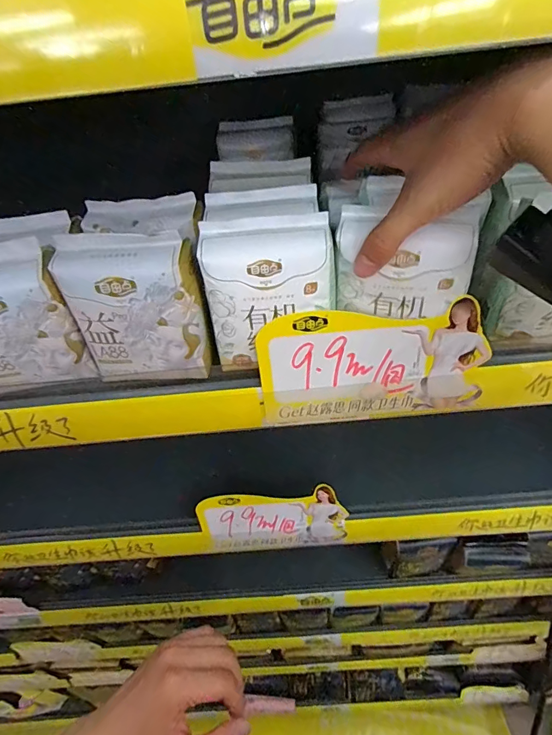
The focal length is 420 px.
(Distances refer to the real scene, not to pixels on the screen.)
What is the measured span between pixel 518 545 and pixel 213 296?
0.562m

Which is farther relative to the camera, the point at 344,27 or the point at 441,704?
the point at 441,704

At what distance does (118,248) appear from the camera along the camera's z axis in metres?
0.285

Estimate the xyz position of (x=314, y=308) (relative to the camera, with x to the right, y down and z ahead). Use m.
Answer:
(0.028, -0.043, 0.304)

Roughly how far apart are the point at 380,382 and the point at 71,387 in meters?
0.253

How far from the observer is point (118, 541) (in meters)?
0.516

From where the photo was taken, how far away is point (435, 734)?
113.7 centimetres

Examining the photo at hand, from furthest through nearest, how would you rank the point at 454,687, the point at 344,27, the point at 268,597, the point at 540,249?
the point at 454,687
the point at 268,597
the point at 540,249
the point at 344,27

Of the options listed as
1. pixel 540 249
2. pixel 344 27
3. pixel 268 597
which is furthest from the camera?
pixel 268 597

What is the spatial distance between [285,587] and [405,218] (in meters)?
0.622

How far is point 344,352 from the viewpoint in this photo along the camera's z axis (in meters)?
0.323

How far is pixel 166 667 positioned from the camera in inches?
13.57

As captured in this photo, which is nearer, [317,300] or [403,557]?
[317,300]

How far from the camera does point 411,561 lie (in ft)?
2.024

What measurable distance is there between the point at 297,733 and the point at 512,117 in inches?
60.15

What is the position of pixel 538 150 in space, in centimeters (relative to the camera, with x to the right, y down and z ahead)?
(12.6, -10.4, 20.1)

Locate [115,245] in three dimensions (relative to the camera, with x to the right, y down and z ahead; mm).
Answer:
(-110, -84, 287)

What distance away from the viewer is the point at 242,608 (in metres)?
0.687

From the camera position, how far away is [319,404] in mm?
345

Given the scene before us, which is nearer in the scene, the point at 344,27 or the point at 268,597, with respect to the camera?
the point at 344,27

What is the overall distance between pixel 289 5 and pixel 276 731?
1.568m

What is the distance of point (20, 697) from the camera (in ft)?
3.352

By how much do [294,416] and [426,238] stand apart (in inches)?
6.65
